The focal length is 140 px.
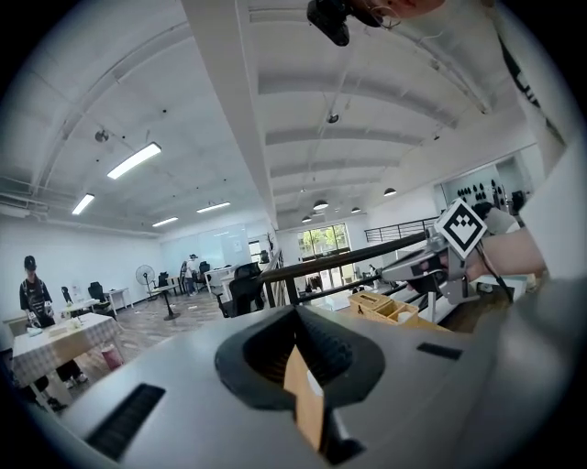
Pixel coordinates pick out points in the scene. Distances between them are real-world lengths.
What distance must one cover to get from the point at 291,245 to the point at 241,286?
260.07 inches

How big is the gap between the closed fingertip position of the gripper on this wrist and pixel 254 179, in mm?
2179

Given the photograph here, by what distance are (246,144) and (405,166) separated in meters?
7.474

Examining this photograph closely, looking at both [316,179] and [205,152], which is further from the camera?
[316,179]

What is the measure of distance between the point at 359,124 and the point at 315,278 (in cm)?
861.5

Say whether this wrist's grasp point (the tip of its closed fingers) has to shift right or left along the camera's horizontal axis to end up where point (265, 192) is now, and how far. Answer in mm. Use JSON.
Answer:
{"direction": "left", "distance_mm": 560}

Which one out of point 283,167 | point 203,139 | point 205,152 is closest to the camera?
point 203,139

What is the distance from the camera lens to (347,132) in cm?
337.5

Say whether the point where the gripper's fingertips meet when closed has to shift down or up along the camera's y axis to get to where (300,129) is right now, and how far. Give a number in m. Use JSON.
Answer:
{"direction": "up", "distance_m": 2.853}

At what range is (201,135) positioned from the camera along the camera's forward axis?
2378 mm

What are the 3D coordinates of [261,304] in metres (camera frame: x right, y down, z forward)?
(-0.446, 0.964, 1.807)

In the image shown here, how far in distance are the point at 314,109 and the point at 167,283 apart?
28.024 ft

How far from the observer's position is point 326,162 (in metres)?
4.929

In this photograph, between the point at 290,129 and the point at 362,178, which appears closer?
the point at 290,129

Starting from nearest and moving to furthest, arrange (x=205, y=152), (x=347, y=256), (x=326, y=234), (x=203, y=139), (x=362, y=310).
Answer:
(x=362, y=310)
(x=347, y=256)
(x=203, y=139)
(x=205, y=152)
(x=326, y=234)

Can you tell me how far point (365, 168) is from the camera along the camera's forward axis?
5.302 meters

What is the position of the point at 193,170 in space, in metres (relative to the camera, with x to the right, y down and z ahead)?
(-3.091, -2.017, 3.485)

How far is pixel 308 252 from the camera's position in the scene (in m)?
8.251

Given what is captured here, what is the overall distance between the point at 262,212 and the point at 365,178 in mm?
5457

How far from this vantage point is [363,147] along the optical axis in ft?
13.715

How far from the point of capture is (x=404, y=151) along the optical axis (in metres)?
4.437

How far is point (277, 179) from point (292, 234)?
368.1 centimetres

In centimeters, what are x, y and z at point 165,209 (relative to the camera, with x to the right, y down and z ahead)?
(-581.1, -122.5, 491.6)

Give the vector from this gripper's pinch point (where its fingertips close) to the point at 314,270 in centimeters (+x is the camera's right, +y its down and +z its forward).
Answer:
(13.8, 19.3, 85.4)

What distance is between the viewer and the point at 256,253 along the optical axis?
6.108 meters

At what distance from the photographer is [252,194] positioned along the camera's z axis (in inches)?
236.96

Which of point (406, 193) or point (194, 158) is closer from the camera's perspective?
point (194, 158)
